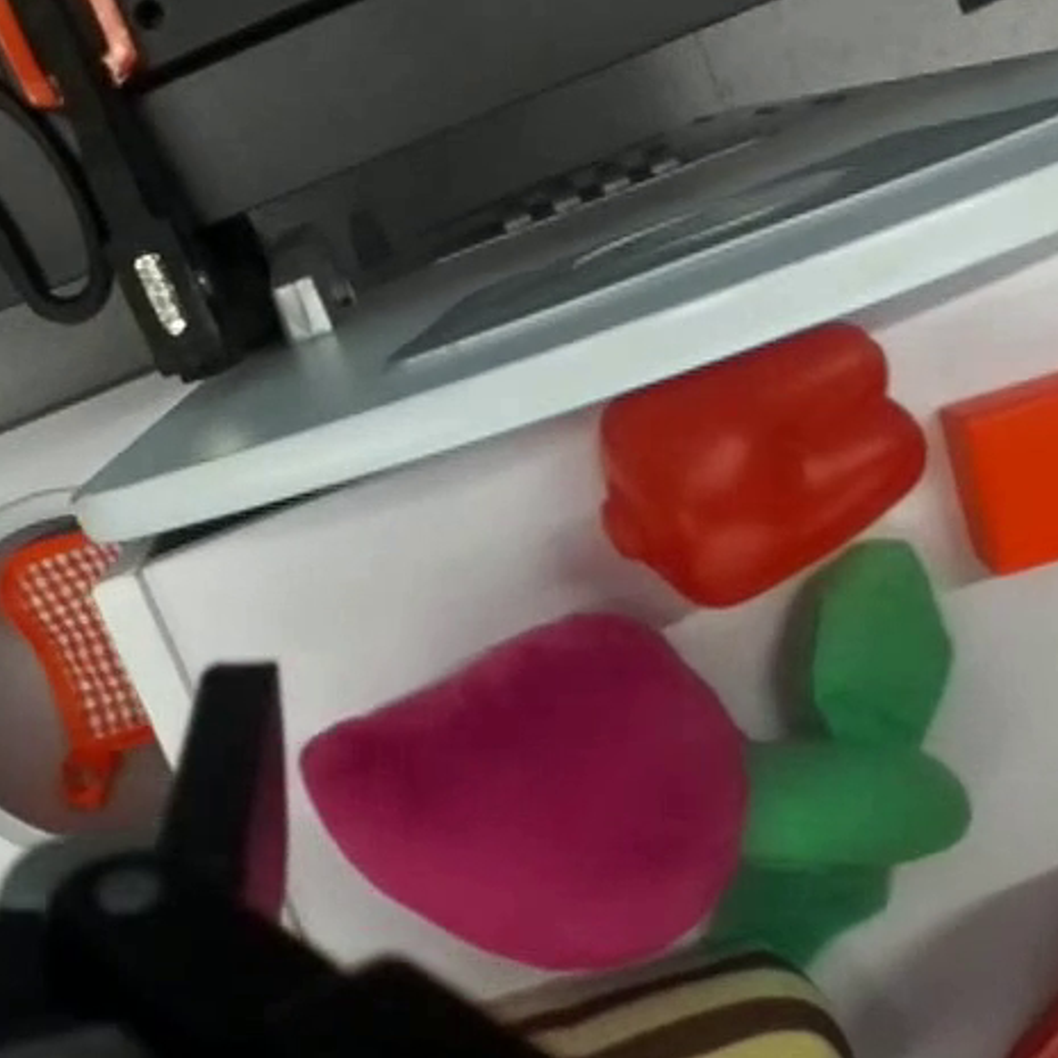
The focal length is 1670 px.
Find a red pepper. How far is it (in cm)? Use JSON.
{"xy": [765, 449], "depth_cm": 25.1}
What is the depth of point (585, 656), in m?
0.270
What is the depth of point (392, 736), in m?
0.265
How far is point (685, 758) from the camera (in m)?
0.268
